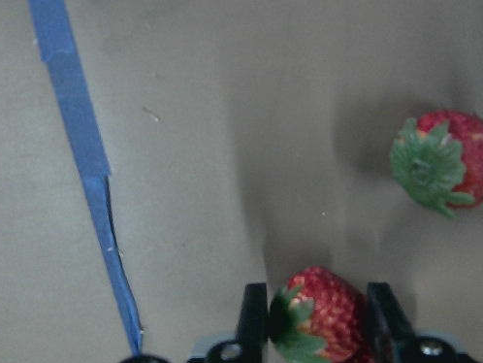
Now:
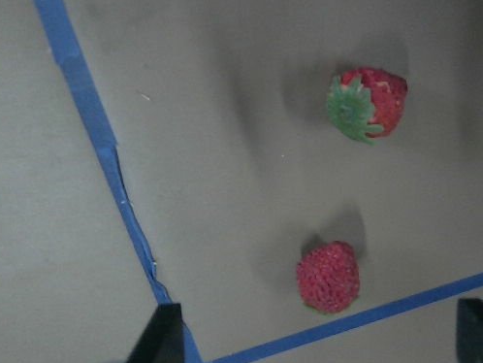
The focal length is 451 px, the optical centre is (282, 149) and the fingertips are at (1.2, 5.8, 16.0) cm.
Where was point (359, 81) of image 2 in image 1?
[445, 128]
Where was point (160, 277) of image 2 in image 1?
[147, 349]
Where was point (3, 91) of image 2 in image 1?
out of view
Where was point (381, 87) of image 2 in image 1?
[477, 141]
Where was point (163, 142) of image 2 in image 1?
[169, 178]
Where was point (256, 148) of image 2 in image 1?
[290, 198]
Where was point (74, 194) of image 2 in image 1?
[48, 232]
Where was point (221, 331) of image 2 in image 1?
out of view
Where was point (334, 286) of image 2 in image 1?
out of view
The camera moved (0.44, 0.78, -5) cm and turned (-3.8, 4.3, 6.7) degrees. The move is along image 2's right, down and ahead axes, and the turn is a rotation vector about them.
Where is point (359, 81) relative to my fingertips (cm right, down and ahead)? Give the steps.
Match in image 1: (445, 128)
Lens distortion: small
Corrected for the turn = (445, 128) rotated by (3.8, -4.3, -6.7) degrees = (403, 82)
Parallax in x = 403 − 359 = 44 px
Pixels from centre = 403 − 282 = 121 px
Depth = (focal length × move right − pixels from centre × move ahead) ÷ parallax = (451 × 0.44 − 121 × (-5)) ÷ 44 = (198.44 − (-605)) ÷ 44 = 803.44 ÷ 44 = 18.3 cm
Right of the camera = (x − centre x) × depth ÷ focal length = (359 − 282) × 18.3 ÷ 451 = 3.1 cm
Down from the camera = (y − centre y) × depth ÷ focal length = (81 − 149) × 18.3 ÷ 451 = -2.8 cm
From the fingertips = (right, down, depth) − fingertips = (3.1, -2.8, 18.3) − (1.2, 5.8, 16.0) = (1.9, -8.6, 2.3) cm
Would closing now pinch that exact spot? no
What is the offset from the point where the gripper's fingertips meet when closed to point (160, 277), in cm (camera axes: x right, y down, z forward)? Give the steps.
Match in image 1: (147, 349)
Lens distortion: small
Corrected for the turn = (147, 349) rotated by (3.8, -4.3, -6.7) degrees = (136, 335)
Parallax in y = 335 − 277 = 58 px
Pixels from centre = 335 − 149 = 186 px
Depth = (focal length × move down − pixels from centre × move ahead) ÷ parallax = (451 × 0.78 − 186 × (-5)) ÷ 58 = (351.78 − (-930)) ÷ 58 = 1281.78 ÷ 58 = 22.1 cm
Right of the camera = (x − centre x) × depth ÷ focal length = (160 − 282) × 22.1 ÷ 451 = -6.0 cm
Down from the camera = (y − centre y) × depth ÷ focal length = (277 − 149) × 22.1 ÷ 451 = 6.3 cm
From the fingertips = (right, down, depth) − fingertips = (-6.0, 6.3, 22.1) − (1.2, 5.8, 16.0) = (-7.2, 0.5, 6.1) cm
Would closing now pinch that exact spot? no
